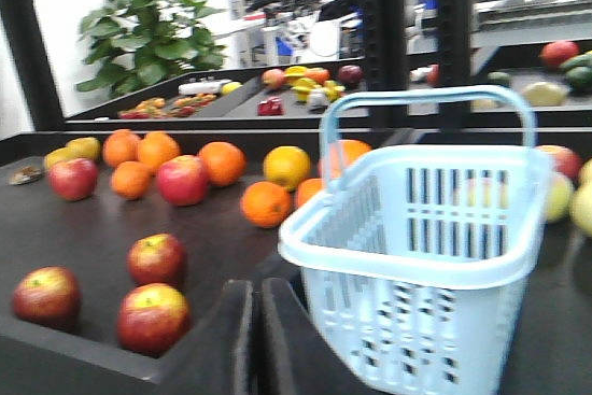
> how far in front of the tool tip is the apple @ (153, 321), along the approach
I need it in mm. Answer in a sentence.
The approach-axis offset between the TCP and the apple @ (153, 321) is 343 mm.
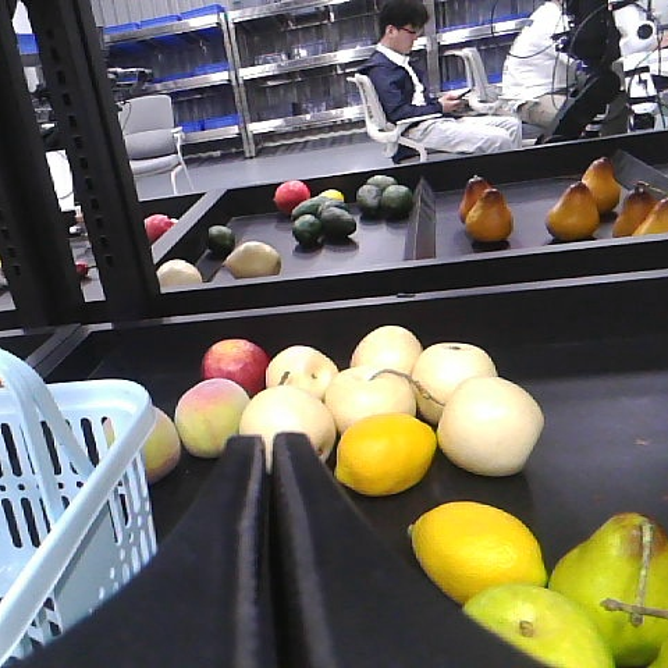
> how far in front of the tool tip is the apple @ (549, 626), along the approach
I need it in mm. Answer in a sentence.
The approach-axis offset between the TCP and the apple @ (549, 626) is 164 mm.
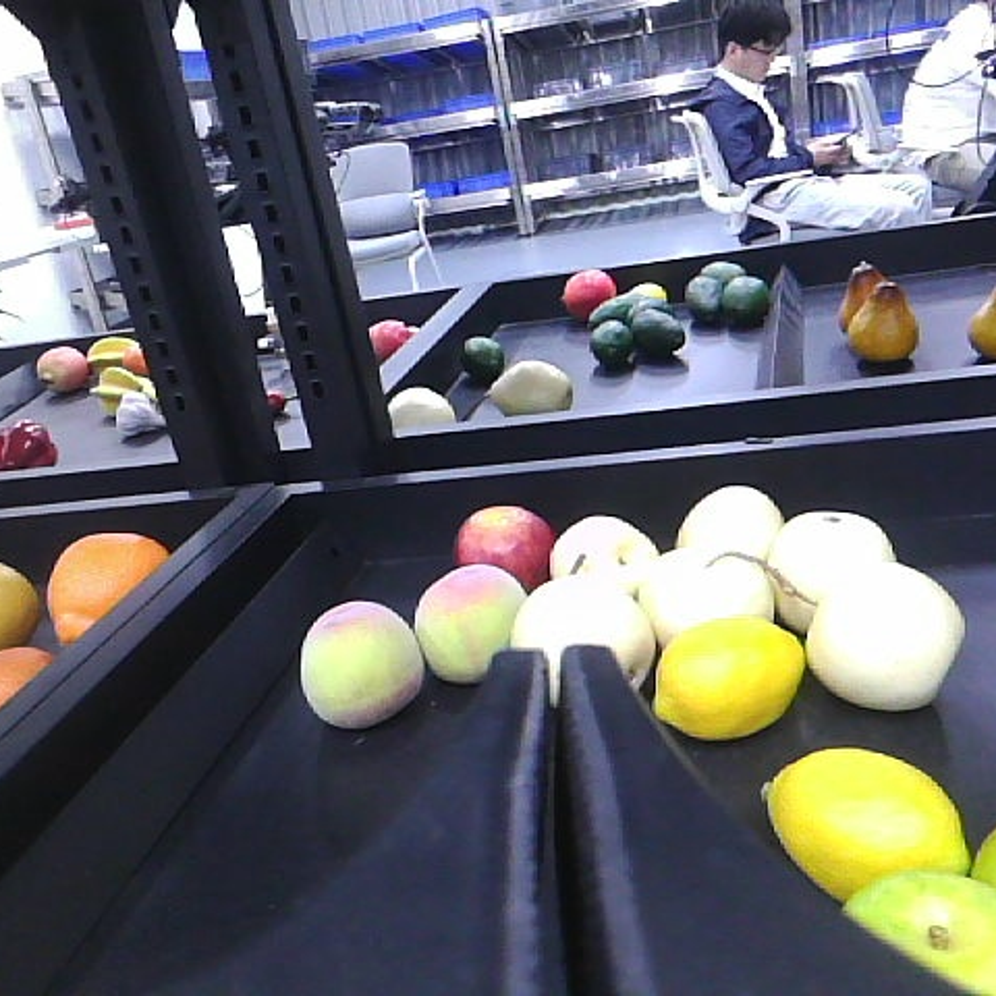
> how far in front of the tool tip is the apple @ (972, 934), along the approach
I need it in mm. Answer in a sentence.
The approach-axis offset between the TCP and the apple @ (972, 934) is 165 mm.
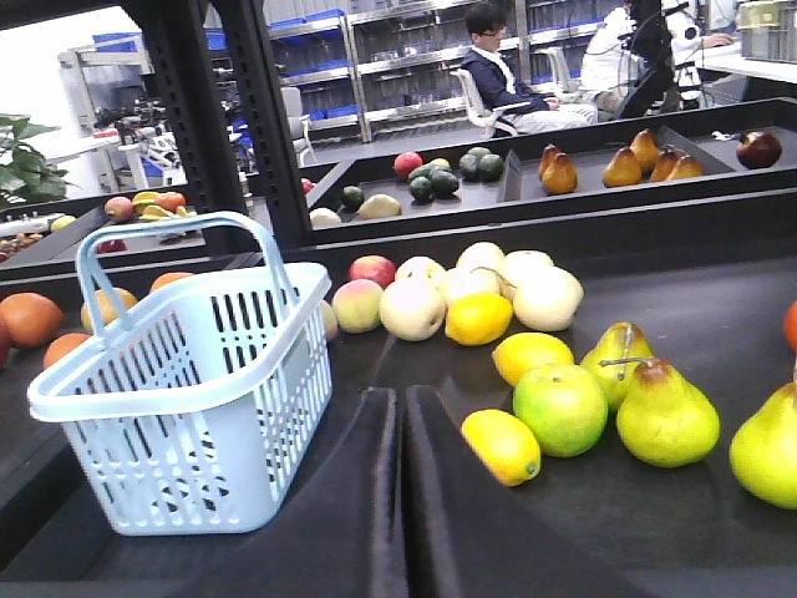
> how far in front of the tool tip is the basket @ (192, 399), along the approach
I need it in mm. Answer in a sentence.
The approach-axis offset between the TCP and the basket @ (192, 399) is 278 mm.
